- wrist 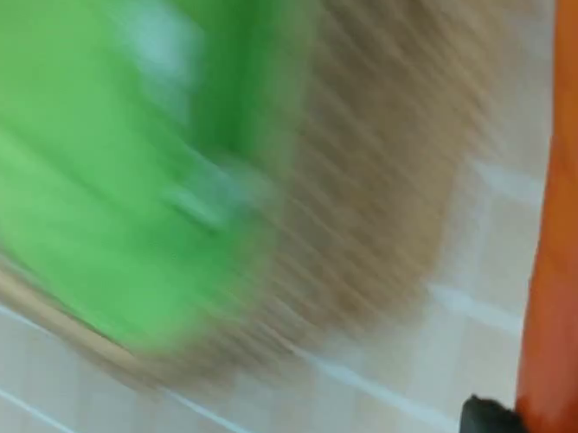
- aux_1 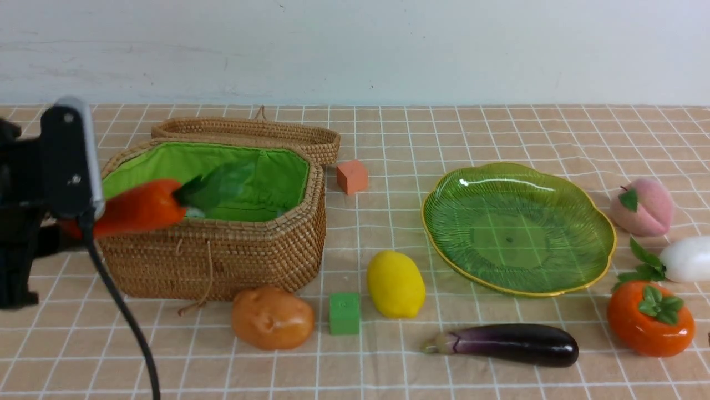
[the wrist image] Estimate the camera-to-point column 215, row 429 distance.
395 mm
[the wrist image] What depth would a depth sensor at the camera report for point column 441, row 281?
315 mm
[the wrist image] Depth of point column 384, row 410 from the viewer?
341 mm
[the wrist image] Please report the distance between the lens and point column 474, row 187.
301 mm
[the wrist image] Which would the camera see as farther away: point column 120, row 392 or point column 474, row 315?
point column 120, row 392
